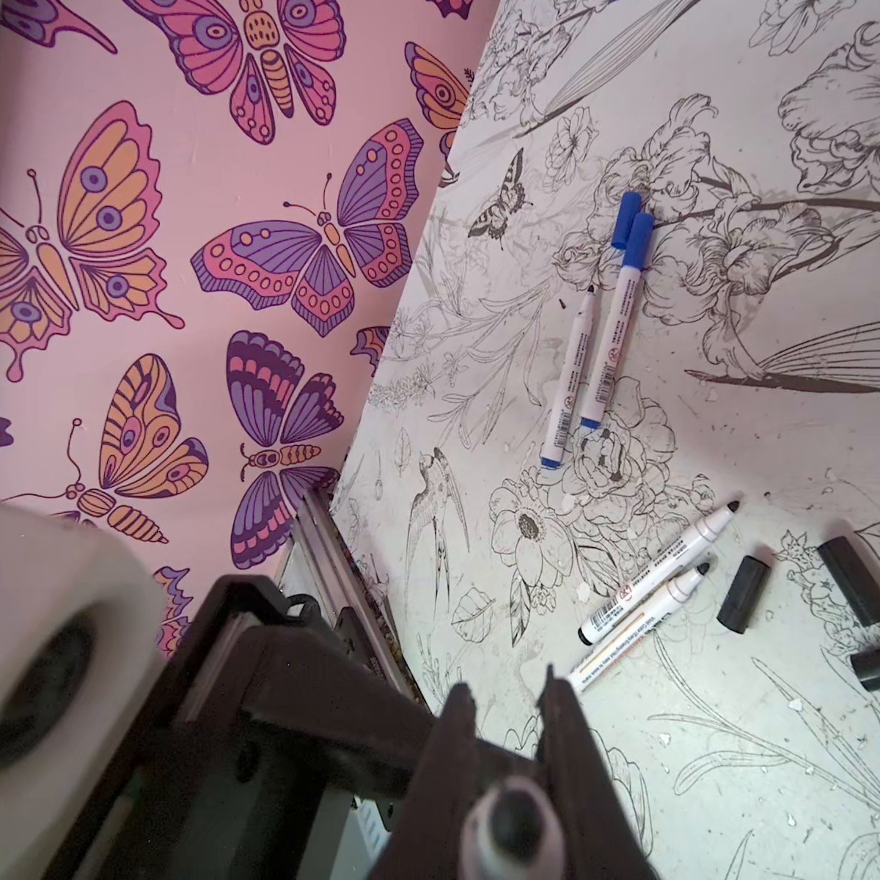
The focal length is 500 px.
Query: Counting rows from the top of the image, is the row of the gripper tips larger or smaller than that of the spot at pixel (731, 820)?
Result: Smaller.
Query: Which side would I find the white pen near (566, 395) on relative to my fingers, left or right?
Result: Right.
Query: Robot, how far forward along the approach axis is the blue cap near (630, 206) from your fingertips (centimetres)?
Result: ~30.3 cm.
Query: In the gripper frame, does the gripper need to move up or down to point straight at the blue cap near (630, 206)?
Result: Up.
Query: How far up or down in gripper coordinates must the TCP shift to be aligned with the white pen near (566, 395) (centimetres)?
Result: Down: 5.2 cm.
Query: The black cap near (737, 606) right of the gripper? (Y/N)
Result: Y.
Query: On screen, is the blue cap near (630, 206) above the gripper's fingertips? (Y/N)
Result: Y.
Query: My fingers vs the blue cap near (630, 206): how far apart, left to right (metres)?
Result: Right: 0.089 m.
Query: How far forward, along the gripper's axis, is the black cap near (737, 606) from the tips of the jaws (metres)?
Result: ~0.118 m.
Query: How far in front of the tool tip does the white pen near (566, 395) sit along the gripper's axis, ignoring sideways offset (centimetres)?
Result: ~26.3 cm.
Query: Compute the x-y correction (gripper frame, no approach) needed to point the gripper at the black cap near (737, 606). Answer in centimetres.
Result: Right: 11.6 cm, down: 9.6 cm.
